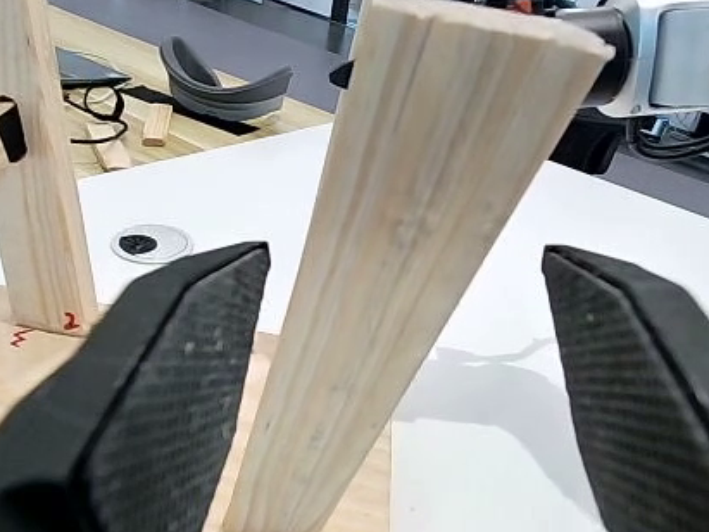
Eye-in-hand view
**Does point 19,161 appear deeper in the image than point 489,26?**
Yep.

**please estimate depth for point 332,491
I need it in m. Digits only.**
0.166

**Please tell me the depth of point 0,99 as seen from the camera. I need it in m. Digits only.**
0.208

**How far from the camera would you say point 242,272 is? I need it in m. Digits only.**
0.088

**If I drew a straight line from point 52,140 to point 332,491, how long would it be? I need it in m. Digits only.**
0.171

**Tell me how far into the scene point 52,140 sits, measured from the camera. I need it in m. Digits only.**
0.218

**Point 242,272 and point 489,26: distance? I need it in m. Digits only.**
0.056

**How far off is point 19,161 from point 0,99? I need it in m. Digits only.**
0.024

